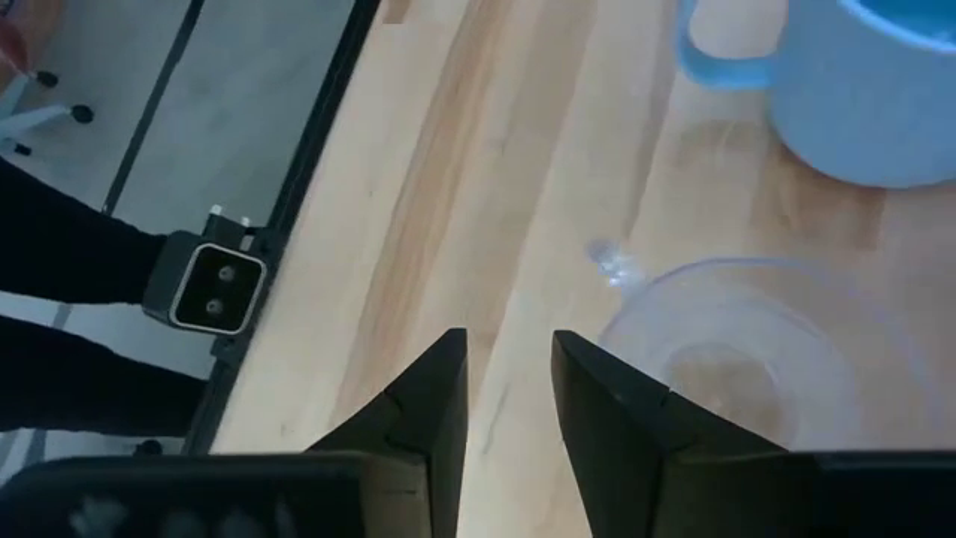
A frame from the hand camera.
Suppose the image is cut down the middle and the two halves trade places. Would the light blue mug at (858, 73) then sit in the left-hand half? Yes.
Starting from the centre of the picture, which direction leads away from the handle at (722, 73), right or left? Left.
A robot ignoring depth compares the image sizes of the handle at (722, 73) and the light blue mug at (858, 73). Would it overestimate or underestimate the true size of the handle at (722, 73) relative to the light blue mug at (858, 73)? Underestimate.
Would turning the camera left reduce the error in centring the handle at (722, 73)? No.
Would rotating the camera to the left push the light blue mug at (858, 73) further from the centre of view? Yes.
